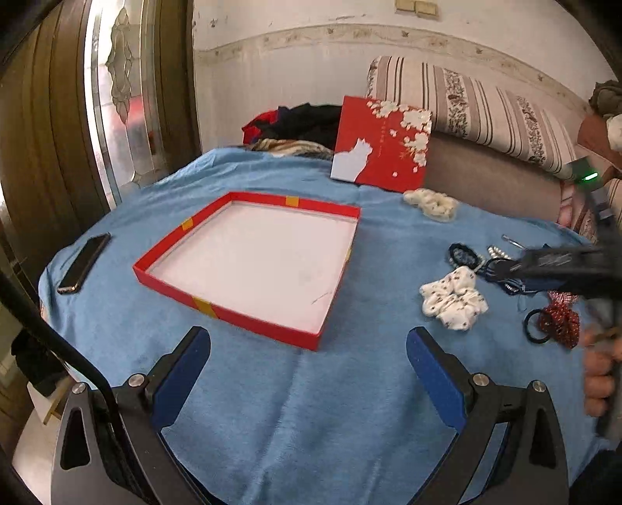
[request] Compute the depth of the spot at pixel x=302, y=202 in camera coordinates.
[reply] ~41.3cm
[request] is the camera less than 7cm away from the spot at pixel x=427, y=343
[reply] no
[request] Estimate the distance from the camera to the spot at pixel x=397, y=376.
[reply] ~18.8cm
